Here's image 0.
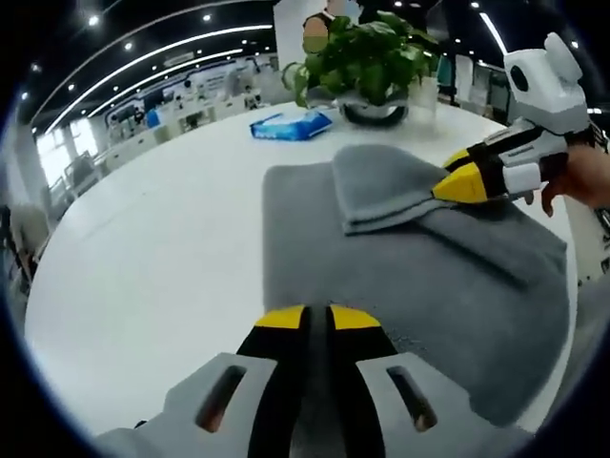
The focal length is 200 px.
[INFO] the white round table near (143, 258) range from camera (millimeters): 173
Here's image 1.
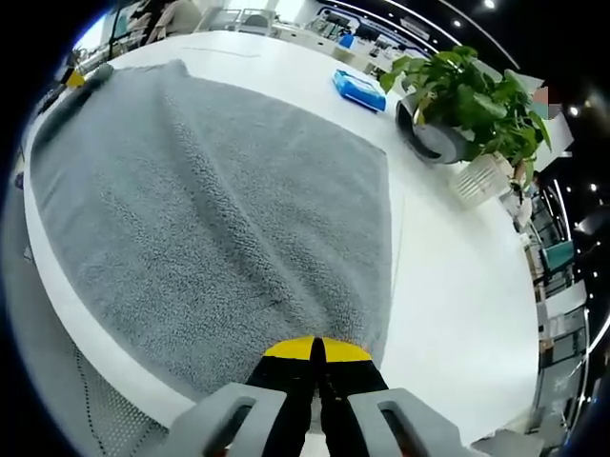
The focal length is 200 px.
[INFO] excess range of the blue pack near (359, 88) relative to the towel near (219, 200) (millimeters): 204
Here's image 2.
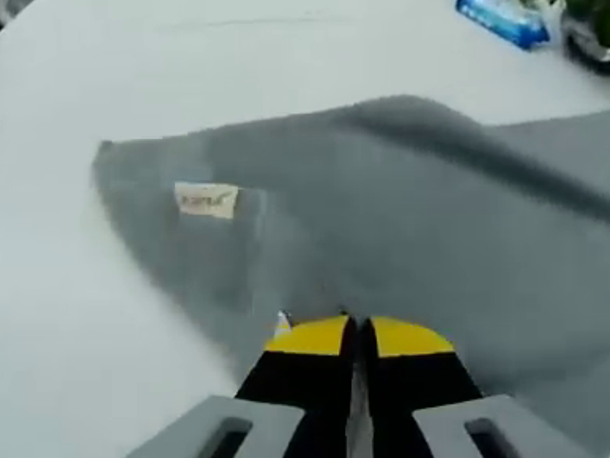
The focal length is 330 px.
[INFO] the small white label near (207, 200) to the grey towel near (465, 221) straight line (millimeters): 179
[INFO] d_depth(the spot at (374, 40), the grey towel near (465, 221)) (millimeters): 142
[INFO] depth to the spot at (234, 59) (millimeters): 320
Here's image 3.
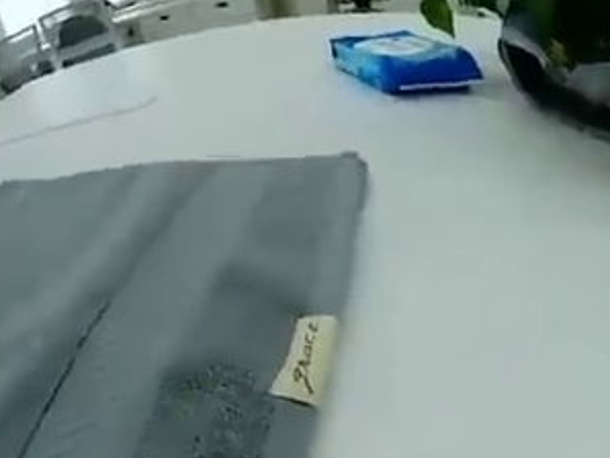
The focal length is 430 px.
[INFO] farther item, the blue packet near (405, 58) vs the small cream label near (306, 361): blue packet
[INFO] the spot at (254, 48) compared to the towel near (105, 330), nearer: towel near (105, 330)
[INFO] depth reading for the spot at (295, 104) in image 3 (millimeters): 414
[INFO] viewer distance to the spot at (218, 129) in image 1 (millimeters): 166
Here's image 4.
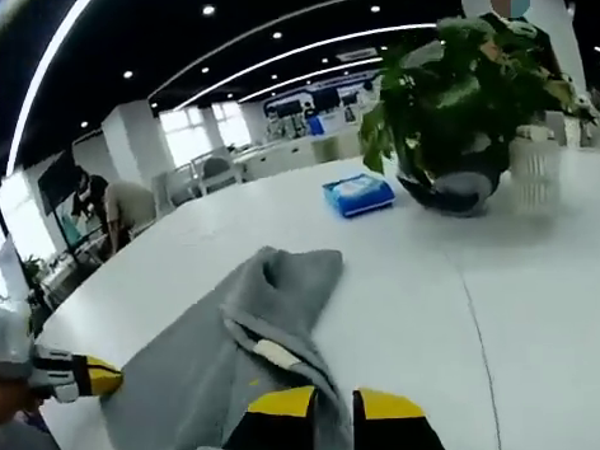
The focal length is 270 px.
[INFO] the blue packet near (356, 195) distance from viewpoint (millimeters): 489
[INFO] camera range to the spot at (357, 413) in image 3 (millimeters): 142
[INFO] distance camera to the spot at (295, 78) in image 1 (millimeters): 318
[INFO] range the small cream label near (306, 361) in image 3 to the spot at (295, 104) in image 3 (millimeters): 306
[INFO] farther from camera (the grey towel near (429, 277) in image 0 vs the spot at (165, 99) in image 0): spot at (165, 99) in image 0
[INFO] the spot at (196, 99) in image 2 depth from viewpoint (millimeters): 280
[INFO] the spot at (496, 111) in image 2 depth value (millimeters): 298
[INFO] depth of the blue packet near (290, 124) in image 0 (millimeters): 375
